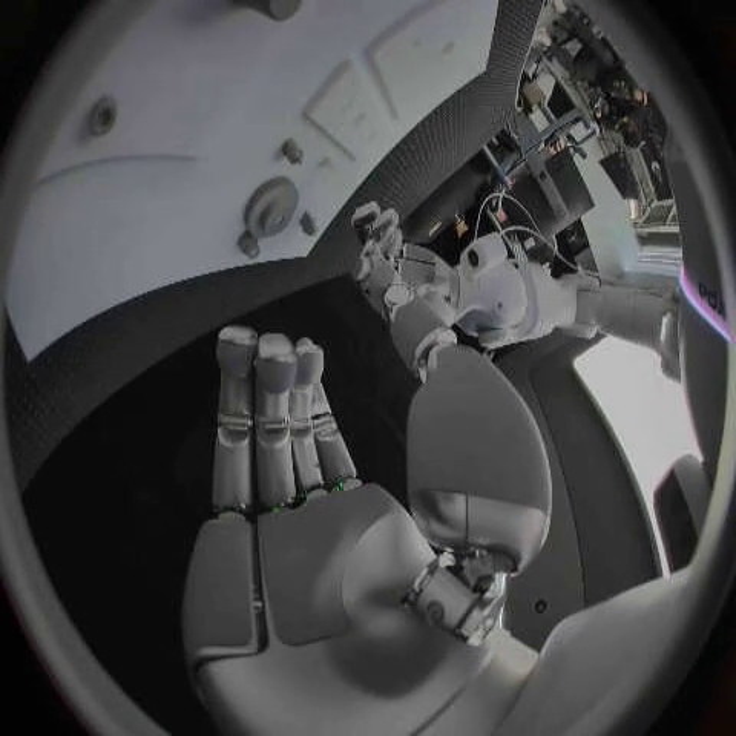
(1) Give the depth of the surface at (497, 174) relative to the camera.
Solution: 77.3 cm.
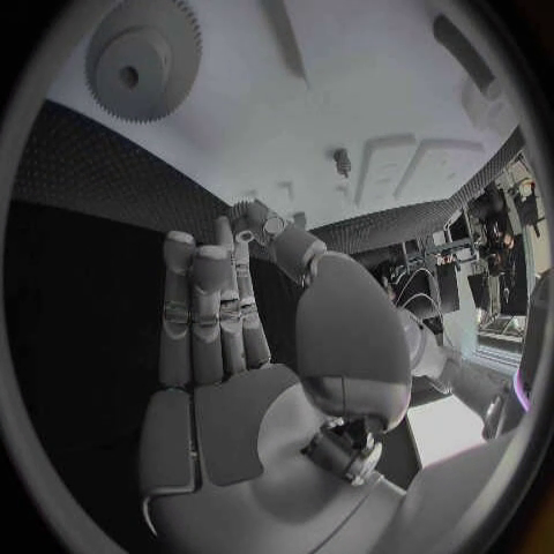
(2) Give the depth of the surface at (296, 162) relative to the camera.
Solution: 13.1 cm.
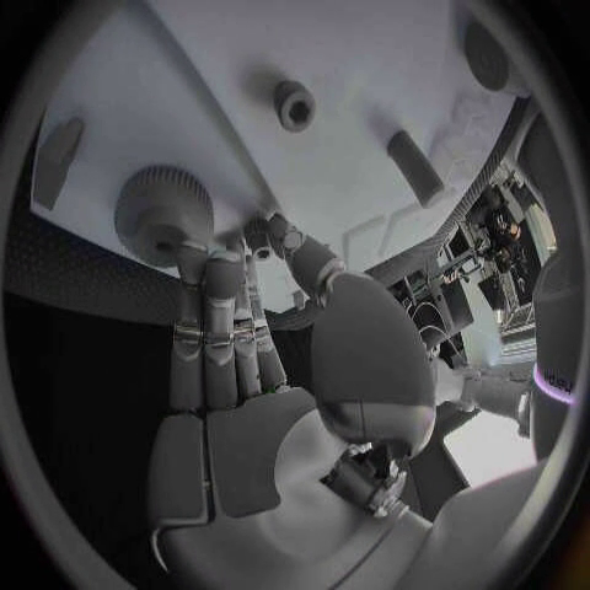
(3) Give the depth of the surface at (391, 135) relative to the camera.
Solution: 6.9 cm.
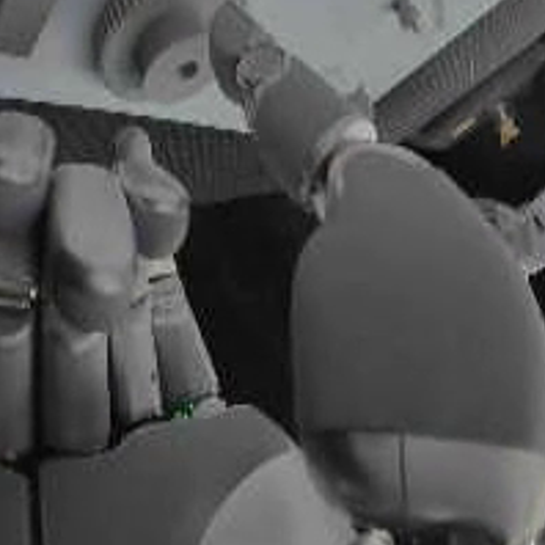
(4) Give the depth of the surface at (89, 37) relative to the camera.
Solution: 10.9 cm.
